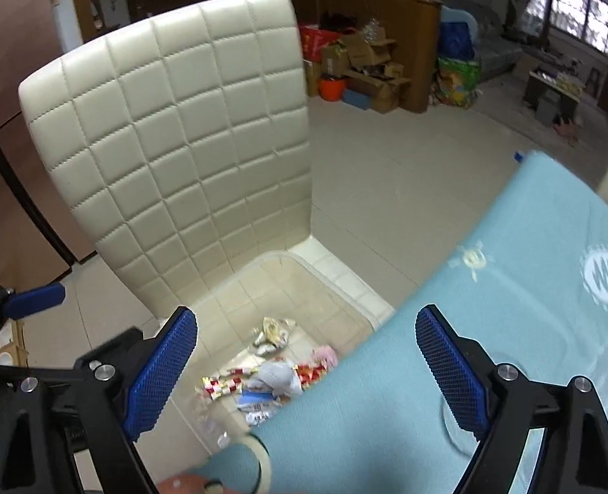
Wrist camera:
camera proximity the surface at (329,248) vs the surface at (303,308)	the surface at (303,308)
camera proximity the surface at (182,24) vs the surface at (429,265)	the surface at (182,24)
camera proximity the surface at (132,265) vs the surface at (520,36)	the surface at (132,265)
